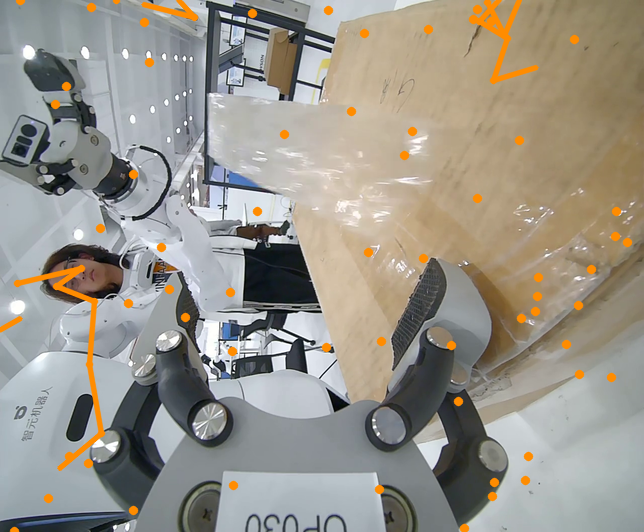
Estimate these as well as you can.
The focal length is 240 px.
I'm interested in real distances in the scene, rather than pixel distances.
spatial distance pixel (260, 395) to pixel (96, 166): 0.478 meters
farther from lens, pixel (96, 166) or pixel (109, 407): Pixel (109, 407)
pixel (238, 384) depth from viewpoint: 0.520 meters
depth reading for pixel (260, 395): 0.497 meters
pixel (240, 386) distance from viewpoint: 0.515 meters
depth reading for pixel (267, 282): 1.014 meters
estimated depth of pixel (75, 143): 0.265 meters
